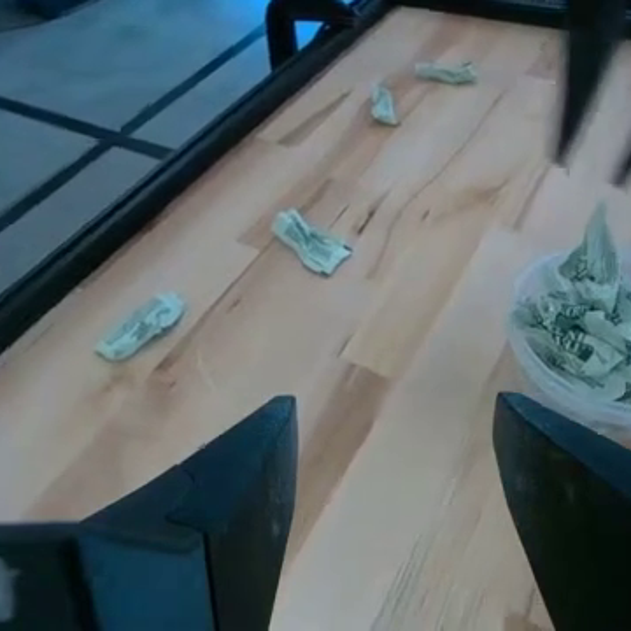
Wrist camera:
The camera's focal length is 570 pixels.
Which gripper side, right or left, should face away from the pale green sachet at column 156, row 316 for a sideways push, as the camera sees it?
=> Right
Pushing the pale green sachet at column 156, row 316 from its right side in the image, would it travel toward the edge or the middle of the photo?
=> The edge
